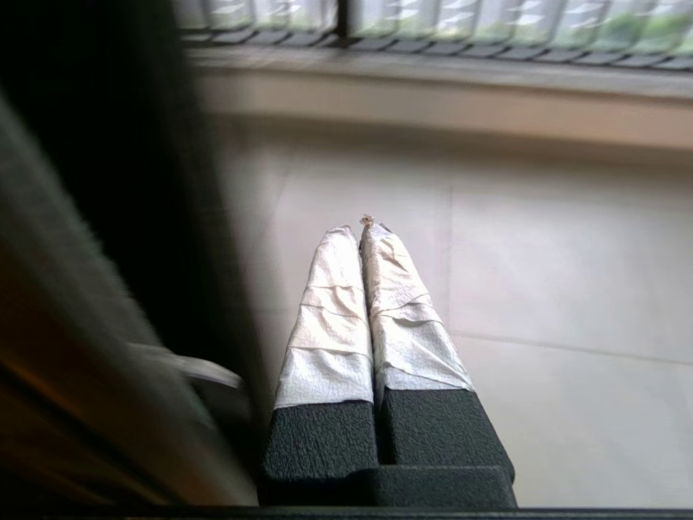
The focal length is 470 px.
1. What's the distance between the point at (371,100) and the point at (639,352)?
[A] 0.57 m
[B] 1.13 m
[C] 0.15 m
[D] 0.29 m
B
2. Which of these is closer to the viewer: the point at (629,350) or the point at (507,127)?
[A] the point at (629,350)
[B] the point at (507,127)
A
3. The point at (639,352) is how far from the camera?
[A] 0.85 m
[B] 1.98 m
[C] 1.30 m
C
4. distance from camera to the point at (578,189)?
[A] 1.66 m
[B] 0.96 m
A
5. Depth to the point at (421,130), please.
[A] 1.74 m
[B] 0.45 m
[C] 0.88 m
A
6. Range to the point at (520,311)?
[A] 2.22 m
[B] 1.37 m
B
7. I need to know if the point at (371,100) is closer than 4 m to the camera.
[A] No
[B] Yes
B
